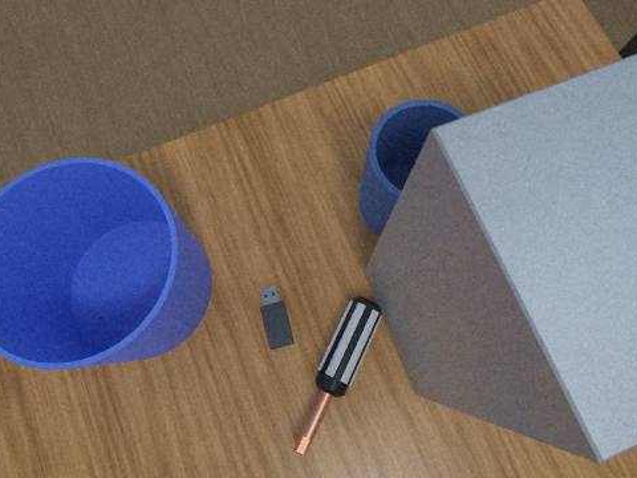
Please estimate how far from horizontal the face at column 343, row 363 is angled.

About 7 degrees

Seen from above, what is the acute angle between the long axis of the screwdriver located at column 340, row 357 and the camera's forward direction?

About 28 degrees

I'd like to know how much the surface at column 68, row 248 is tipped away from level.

About 87 degrees

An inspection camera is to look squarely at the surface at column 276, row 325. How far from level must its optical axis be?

About 90 degrees

